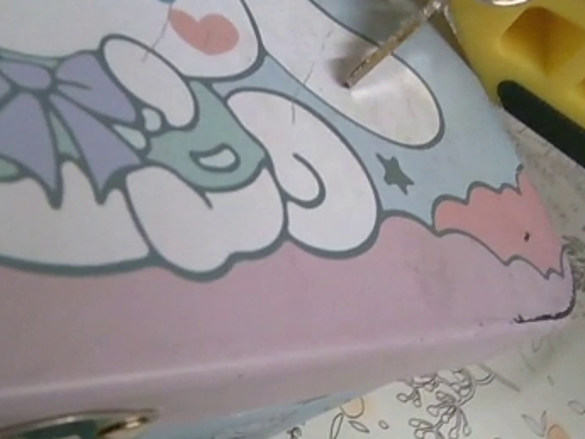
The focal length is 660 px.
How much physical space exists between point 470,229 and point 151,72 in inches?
1.87

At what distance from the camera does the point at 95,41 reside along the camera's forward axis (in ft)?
0.216

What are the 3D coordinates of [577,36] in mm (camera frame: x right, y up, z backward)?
(42, 27, -109)

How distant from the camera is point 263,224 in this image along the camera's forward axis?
0.068 m

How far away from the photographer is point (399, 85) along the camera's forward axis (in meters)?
0.100

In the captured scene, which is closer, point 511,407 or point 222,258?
point 222,258

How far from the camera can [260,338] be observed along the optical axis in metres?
0.060

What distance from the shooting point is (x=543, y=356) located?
0.802ft

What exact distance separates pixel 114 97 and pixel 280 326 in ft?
0.089

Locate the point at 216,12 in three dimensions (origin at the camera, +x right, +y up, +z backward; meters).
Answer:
(-0.009, 0.024, -0.080)

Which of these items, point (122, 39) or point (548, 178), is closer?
point (122, 39)

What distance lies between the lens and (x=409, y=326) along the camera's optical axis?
73mm

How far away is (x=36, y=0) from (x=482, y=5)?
7.1 centimetres

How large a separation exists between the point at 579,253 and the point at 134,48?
28.5cm

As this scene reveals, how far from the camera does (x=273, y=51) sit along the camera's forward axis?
8.4 cm

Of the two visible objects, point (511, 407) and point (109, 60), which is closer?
point (109, 60)

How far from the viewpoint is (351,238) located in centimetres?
7.4

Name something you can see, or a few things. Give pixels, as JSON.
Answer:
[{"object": "pastel cartoon tin", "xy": [168, 294]}]
